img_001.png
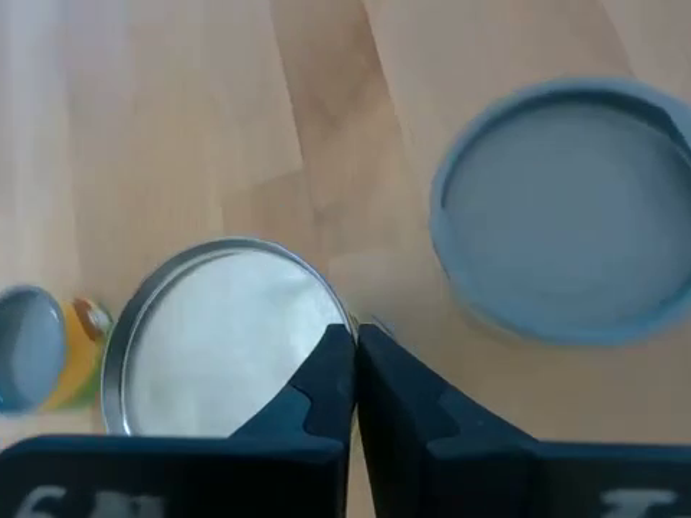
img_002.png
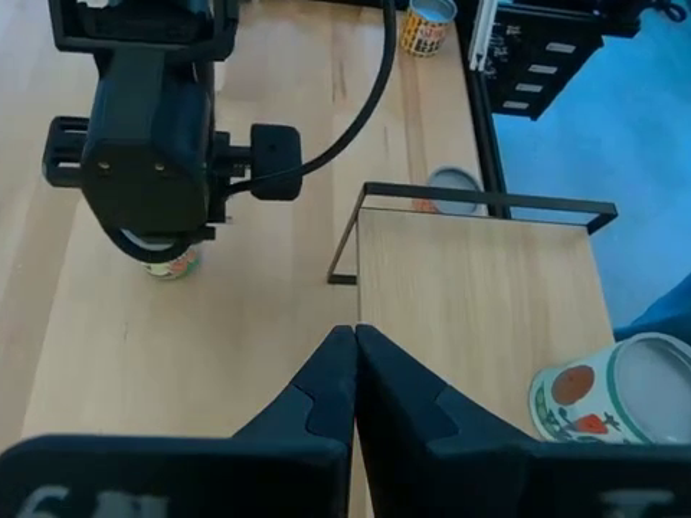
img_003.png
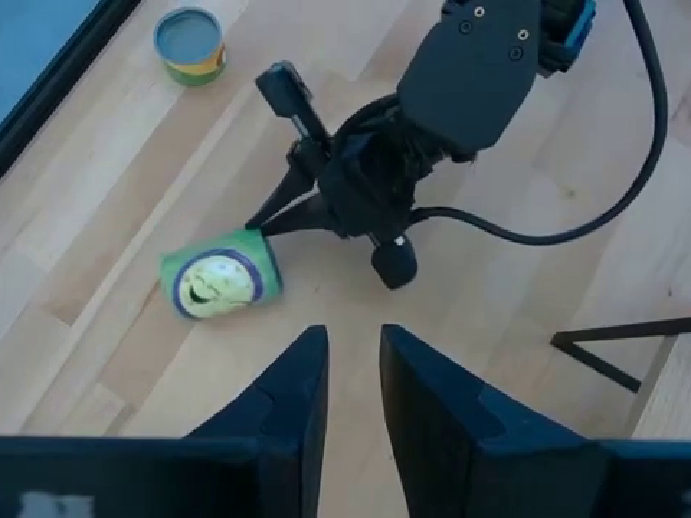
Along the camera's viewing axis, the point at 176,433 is 38.2 cm out.
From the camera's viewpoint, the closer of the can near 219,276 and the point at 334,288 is the can near 219,276.
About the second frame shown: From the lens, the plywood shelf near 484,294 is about 36.2 cm away.
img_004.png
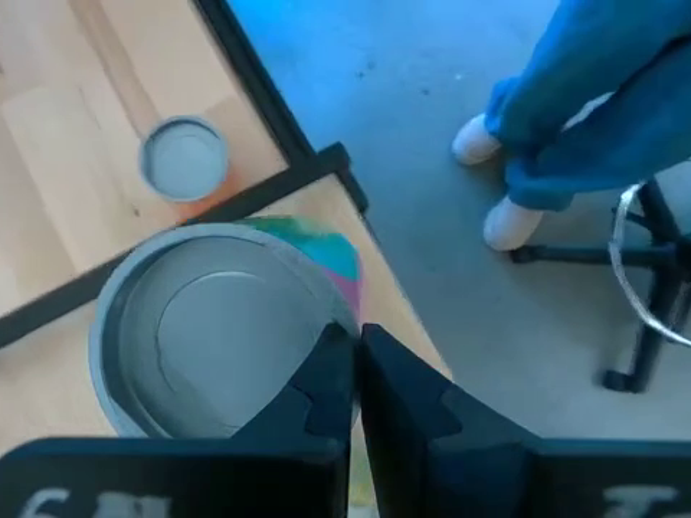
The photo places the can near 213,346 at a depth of 12.0 cm.
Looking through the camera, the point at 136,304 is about 11.7 cm away.
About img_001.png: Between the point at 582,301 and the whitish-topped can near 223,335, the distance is 9.1 cm.
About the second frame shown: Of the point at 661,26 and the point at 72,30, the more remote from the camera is the point at 661,26.
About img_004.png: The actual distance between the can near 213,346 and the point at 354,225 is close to 12.6 cm.
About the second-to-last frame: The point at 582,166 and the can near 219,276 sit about 35.4 cm from each other.
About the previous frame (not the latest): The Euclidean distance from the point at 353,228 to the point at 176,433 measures 23.5 cm.
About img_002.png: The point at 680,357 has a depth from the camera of 27.9 cm.
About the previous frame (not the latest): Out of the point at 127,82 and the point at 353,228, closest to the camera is the point at 353,228.
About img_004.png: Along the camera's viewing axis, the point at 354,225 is 23.3 cm out.
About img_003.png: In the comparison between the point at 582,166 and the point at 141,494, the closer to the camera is the point at 141,494.
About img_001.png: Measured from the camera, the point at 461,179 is 12.5 cm away.
